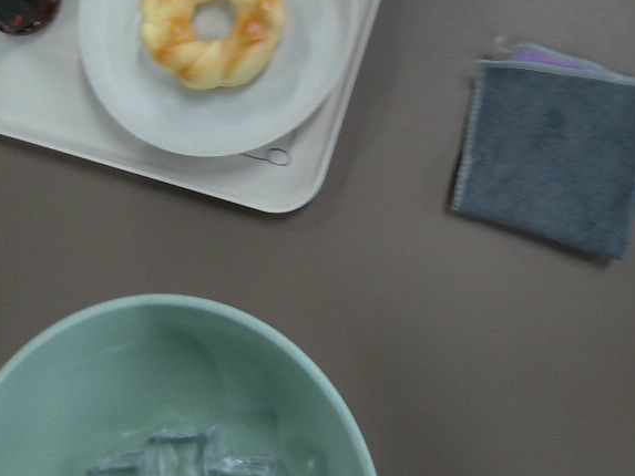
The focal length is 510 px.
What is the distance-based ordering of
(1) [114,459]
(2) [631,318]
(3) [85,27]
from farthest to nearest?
(3) [85,27], (2) [631,318], (1) [114,459]

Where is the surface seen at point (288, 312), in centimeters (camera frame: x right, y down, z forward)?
(-2.1, 5.4, 36.8)

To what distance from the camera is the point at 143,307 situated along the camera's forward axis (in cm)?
17.0

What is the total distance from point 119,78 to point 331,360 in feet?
0.850

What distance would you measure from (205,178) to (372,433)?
217mm

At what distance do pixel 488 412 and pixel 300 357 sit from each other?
22.1 centimetres

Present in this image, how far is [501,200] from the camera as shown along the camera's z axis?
0.353 metres

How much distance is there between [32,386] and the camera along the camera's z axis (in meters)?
0.168

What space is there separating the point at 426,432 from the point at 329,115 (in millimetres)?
233

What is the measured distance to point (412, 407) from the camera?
1.174 feet

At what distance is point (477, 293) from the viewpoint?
14.03 inches

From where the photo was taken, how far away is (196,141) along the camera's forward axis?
1.191 ft

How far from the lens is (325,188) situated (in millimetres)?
369

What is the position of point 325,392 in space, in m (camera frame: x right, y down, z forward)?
(0.003, 0.057, 0.188)

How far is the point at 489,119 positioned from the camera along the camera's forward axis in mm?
357

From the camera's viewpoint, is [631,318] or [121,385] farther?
[631,318]

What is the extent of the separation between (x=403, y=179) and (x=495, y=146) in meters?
0.068

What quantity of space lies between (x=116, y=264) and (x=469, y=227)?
25.7 cm

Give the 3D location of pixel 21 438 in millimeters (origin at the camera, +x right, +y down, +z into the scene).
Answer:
(-95, 65, 167)

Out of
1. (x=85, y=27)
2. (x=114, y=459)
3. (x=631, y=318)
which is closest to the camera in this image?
(x=114, y=459)

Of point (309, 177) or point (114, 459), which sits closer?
point (114, 459)

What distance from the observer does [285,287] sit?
369 millimetres
